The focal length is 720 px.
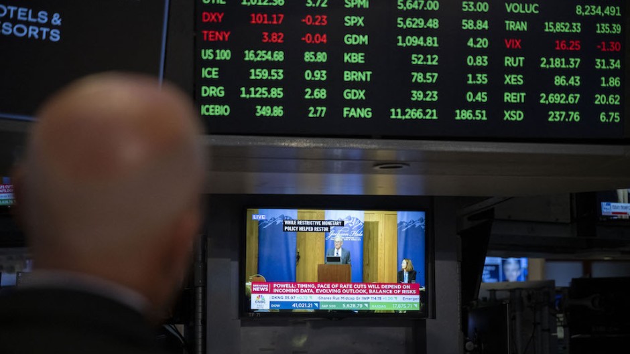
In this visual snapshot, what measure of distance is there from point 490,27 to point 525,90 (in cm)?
31

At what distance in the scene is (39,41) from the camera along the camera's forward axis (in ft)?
8.41

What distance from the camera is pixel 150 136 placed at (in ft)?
2.53

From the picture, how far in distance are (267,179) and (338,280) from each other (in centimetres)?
119

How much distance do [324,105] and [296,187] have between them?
1.53 meters

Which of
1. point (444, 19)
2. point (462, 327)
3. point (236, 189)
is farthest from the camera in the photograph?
point (462, 327)

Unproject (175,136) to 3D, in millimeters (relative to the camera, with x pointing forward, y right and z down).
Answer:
(787, -152, -44)

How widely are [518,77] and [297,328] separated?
271 centimetres

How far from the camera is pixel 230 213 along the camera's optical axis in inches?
200

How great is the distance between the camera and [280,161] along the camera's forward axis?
348 centimetres

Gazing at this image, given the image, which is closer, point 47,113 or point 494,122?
point 47,113

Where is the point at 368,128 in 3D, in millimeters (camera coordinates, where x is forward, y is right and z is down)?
(3029, 224, -205)

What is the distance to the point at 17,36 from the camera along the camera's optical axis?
2539 millimetres

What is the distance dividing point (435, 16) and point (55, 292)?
8.43 ft

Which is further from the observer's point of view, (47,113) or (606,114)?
(606,114)

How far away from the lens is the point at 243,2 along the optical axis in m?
2.99

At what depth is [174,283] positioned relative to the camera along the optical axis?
2.74 feet

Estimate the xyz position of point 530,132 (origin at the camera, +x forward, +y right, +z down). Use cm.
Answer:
(313, 94, -19)

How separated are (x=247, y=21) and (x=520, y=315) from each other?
5.40 m

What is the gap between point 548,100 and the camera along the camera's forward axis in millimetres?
3113

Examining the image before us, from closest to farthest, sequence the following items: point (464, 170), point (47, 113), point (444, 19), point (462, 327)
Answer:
1. point (47, 113)
2. point (444, 19)
3. point (464, 170)
4. point (462, 327)

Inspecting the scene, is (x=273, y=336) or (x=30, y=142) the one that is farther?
(x=273, y=336)

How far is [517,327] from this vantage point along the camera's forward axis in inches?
287
